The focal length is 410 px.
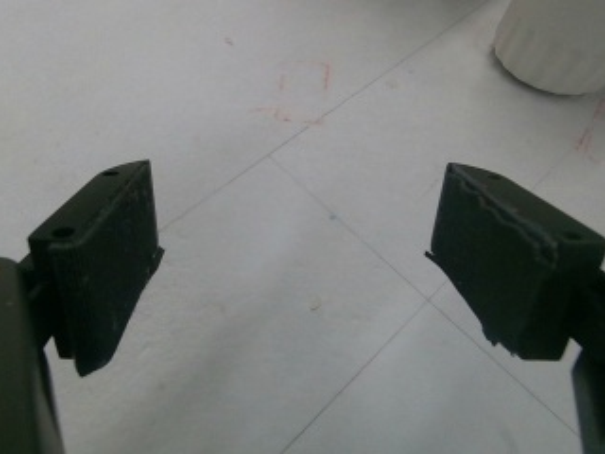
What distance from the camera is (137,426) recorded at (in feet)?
0.409

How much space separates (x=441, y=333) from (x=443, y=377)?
0.015 m

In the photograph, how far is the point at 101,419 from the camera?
0.124 metres

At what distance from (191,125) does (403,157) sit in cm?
9.8

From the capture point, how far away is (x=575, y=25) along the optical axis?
182 mm

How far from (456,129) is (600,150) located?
6.6 cm

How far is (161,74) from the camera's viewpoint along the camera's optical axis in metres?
0.202

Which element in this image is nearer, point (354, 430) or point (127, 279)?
point (127, 279)

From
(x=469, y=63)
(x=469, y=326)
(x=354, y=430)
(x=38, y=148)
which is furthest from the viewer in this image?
(x=469, y=63)

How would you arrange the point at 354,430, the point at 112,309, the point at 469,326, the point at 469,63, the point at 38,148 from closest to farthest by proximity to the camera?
the point at 112,309, the point at 354,430, the point at 469,326, the point at 38,148, the point at 469,63

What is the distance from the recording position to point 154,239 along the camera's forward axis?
0.104m

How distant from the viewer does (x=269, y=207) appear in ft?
0.558

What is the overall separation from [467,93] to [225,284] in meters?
0.155

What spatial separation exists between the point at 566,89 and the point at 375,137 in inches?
3.81

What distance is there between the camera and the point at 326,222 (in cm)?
16.9

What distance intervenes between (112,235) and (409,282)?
0.113 metres

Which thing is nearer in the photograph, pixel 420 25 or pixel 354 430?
pixel 354 430

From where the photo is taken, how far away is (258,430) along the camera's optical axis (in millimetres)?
128

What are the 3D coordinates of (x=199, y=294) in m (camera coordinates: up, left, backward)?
(-0.025, 0.038, -0.148)

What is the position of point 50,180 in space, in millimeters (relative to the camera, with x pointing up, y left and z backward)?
(20, 108, -166)

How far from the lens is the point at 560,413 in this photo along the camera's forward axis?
5.56 inches

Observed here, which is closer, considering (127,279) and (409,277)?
(127,279)

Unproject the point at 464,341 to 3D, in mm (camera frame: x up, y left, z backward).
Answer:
(-41, -57, -150)
